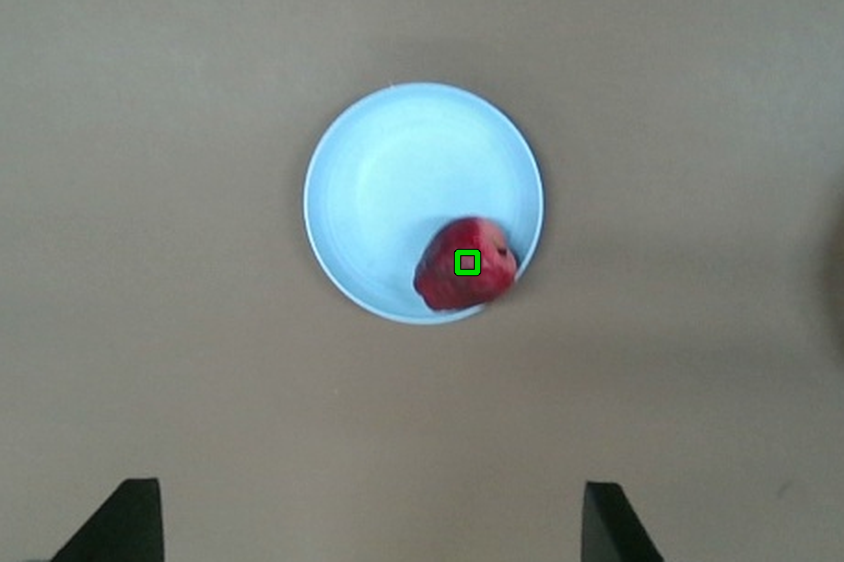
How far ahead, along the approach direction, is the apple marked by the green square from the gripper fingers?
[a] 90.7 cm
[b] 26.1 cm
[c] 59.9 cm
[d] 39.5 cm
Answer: [d] 39.5 cm
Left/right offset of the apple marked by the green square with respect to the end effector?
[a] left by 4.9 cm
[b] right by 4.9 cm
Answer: [b] right by 4.9 cm
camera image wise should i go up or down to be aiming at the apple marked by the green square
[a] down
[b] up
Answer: [b] up
